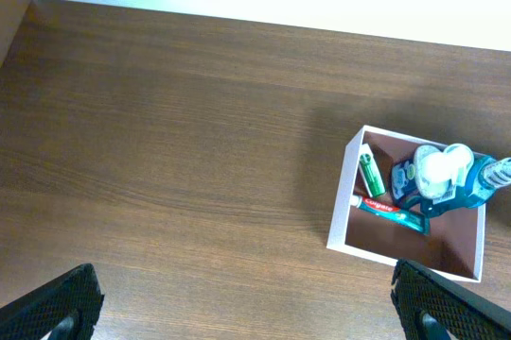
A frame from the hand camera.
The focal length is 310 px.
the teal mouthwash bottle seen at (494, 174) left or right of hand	right
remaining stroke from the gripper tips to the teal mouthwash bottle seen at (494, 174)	267 millimetres
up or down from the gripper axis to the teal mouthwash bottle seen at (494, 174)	down
